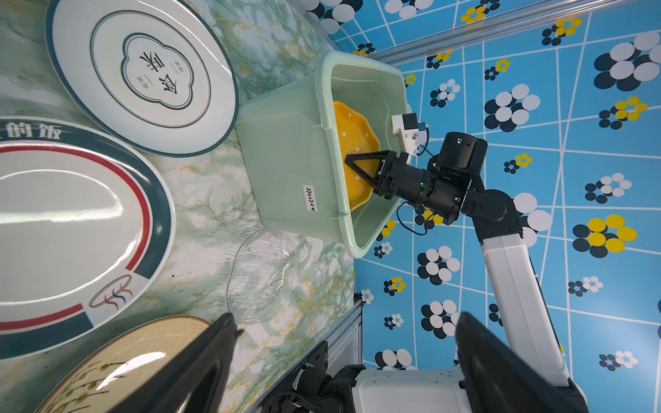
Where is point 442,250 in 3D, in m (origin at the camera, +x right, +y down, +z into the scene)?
(0.277, 0.157, 0.660)

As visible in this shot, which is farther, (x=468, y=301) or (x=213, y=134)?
(x=468, y=301)

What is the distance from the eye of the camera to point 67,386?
207 mm

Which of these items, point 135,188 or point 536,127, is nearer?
point 135,188

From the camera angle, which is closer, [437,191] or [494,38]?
[437,191]

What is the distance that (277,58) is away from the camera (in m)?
0.443

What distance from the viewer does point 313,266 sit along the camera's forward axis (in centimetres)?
54.5

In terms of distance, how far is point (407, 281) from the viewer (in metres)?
0.707

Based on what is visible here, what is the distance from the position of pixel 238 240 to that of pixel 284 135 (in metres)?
0.182

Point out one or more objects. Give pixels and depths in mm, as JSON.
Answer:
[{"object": "clover emblem", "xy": [143, 71], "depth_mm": 263}, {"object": "pale green plastic bin", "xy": [286, 161], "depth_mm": 318}]

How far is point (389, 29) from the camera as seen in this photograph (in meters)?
0.625

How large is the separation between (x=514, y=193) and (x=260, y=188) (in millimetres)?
596

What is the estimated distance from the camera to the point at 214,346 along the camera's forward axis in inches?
3.20

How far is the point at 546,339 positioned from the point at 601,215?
0.350 metres

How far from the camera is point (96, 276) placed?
9.13 inches

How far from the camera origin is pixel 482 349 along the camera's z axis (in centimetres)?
7.7

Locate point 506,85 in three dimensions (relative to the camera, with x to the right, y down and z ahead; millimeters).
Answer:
(410, -252, 589)

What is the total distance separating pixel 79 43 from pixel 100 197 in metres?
0.137
